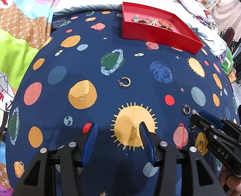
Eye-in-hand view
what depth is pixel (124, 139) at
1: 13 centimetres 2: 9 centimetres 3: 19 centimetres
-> 1
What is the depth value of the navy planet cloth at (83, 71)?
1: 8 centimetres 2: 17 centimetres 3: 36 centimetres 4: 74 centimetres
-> 2
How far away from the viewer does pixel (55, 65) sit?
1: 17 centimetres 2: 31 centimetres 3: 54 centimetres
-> 1
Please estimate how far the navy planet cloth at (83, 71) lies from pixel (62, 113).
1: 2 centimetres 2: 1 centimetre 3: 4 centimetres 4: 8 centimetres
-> 4
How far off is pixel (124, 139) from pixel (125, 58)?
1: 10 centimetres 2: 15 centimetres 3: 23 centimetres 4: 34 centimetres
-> 2
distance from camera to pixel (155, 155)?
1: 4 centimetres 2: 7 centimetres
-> 2
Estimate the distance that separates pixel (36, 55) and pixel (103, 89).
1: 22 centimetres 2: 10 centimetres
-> 1
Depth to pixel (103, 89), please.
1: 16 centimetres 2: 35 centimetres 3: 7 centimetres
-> 1
